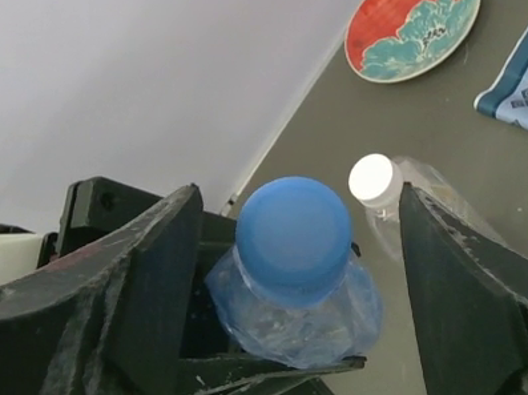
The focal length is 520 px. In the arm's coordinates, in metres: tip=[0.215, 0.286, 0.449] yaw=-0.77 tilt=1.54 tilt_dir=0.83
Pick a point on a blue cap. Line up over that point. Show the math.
Blue cap: at (294, 222)
Where the gripper would land: (300, 196)
Offset right in the image ≈ 0.000 m
Offset up in the image ≈ -0.010 m
Image right, in the arm's axes = (cos(yaw), sin(yaw)) = (cos(-0.77), sin(-0.77)) = (0.718, -0.696)
Image up, in the arm's axes = (-sin(yaw), cos(yaw)) = (0.696, 0.718)
Move = offset right × image right + offset up × image up = 0.000 × (0.718, -0.696) + (-0.010) × (0.696, 0.718) = (-0.007, -0.007) m
Target = tip + move = (0.215, 0.286) + (-0.007, -0.007) = (0.208, 0.279) m
Length of the move = √((-0.007)² + (-0.007)²) = 0.010 m
Lined up to begin with (within 0.02 m)? 0.010 < 0.02, so yes
